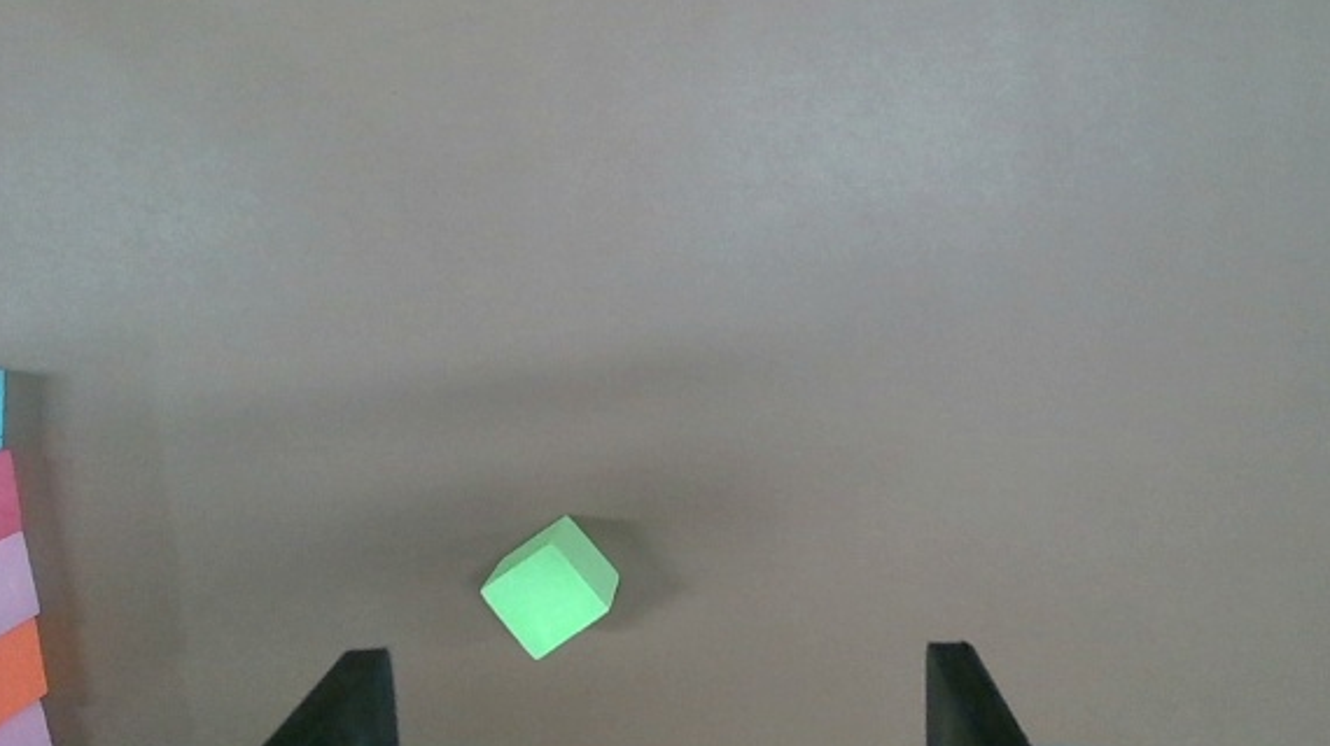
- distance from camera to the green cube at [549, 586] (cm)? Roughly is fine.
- 58 cm
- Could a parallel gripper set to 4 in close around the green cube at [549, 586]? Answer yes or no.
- yes
